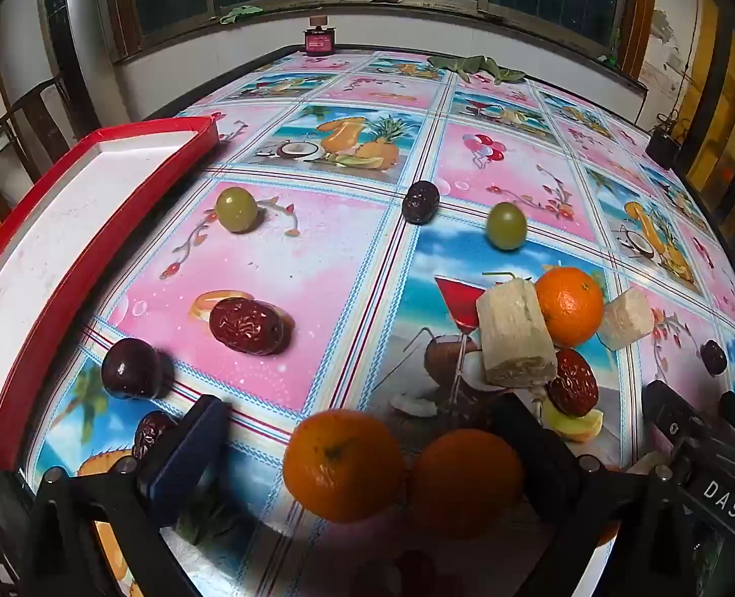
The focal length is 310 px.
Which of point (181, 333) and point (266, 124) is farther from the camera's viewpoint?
point (266, 124)

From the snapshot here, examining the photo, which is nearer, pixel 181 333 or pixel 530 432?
pixel 530 432

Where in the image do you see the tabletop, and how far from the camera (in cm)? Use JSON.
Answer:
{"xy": [323, 258], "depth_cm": 15.5}

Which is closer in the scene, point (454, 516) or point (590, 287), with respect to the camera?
point (454, 516)

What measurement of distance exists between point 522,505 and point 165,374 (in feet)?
0.516

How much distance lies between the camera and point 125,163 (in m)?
0.230

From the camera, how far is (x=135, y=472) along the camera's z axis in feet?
0.182

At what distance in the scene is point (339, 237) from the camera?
16.3 centimetres

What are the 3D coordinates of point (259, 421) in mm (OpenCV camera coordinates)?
(-41, 46, 107)

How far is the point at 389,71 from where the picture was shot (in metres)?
0.382

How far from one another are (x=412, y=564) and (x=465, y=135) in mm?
301

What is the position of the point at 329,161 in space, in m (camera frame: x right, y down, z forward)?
(-0.027, -0.100, 0.211)

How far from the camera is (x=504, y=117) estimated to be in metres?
0.290

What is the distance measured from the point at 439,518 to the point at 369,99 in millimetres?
359

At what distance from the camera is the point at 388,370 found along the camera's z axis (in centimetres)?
12.1

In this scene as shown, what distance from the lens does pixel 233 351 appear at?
12.3 centimetres

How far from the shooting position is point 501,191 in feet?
0.644

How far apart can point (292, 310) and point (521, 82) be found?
582 millimetres
